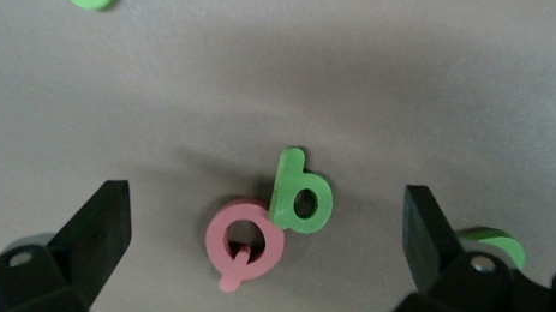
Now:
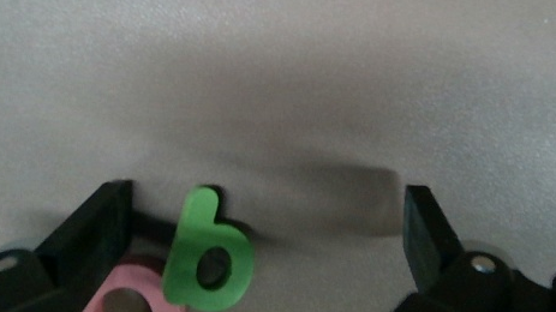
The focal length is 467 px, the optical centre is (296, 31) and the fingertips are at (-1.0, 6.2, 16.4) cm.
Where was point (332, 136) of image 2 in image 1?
[383, 105]
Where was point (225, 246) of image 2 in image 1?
[311, 188]
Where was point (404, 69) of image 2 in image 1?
[434, 52]
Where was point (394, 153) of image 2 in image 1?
[431, 116]
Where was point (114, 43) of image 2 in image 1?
[219, 48]
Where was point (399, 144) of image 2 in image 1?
[434, 110]
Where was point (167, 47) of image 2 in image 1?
[256, 48]
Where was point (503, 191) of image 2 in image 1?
[517, 141]
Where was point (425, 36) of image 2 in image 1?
[450, 27]
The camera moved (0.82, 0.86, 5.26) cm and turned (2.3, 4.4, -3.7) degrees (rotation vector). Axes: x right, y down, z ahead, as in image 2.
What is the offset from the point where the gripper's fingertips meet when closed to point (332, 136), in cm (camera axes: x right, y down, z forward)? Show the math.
Match in image 1: (383, 105)
Lens distortion: small
With the camera's turn undone = (383, 105) rotated by (-2.3, -4.4, 3.7) degrees = (341, 128)
Parallax in x = 341 − 332 = 9 px, too small to triangulate
Depth by eye ≈ 15.1 cm
Right of the camera = (x − centre x) × depth ÷ focal length = (332 − 296) × 15.1 ÷ 467 = 1.2 cm
Down from the camera = (y − centre y) × depth ÷ focal length = (136 − 31) × 15.1 ÷ 467 = 3.4 cm
From the fingertips = (right, down, depth) − fingertips = (1.2, 3.4, 15.1) − (-1.0, 6.2, 16.4) = (2.2, -2.8, -1.3) cm
Between the fingers? no
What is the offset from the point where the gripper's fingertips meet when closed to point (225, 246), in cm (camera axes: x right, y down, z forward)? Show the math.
Match in image 1: (311, 188)
Lens distortion: small
With the camera's turn undone = (311, 188) rotated by (-2.3, -4.4, 3.7) degrees = (264, 209)
Parallax in x = 264 − 225 = 39 px
Pixels from centre = 264 − 296 = -32 px
Depth = (focal length × move right − pixels from centre × move ahead) ÷ parallax = (467 × 0.82 − (-32) × 5.26) ÷ 39 = (382.94 − (-168.32)) ÷ 39 = 551.26 ÷ 39 = 14.1 cm
Right of the camera = (x − centre x) × depth ÷ focal length = (225 − 296) × 14.1 ÷ 467 = -2.1 cm
Down from the camera = (y − centre y) × depth ÷ focal length = (246 − 31) × 14.1 ÷ 467 = 6.5 cm
From the fingertips = (right, down, depth) − fingertips = (-2.1, 6.5, 14.1) − (-1.0, 6.2, 16.4) = (-1.1, 0.3, -2.3) cm
Between the fingers? yes
